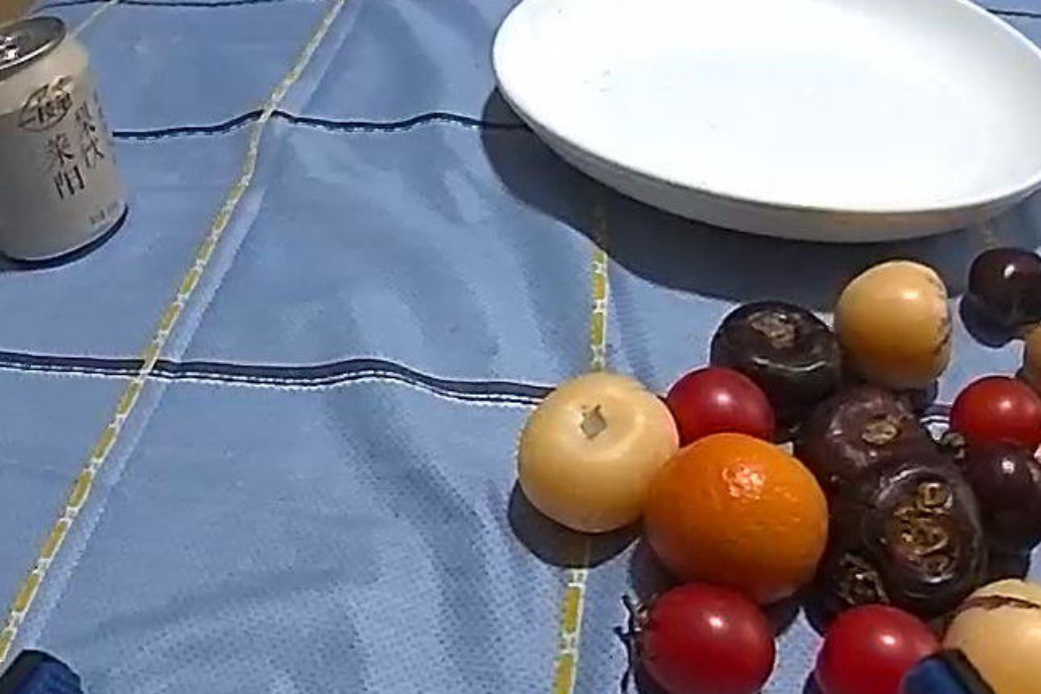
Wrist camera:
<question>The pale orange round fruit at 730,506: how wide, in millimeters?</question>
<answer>46 mm</answer>
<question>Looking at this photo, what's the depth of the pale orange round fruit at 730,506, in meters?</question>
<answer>0.227 m</answer>
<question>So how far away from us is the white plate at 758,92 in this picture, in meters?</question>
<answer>0.432 m</answer>
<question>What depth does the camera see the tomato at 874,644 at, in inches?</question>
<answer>8.3 in</answer>
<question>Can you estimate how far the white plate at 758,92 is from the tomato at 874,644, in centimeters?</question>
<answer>29.7 cm</answer>
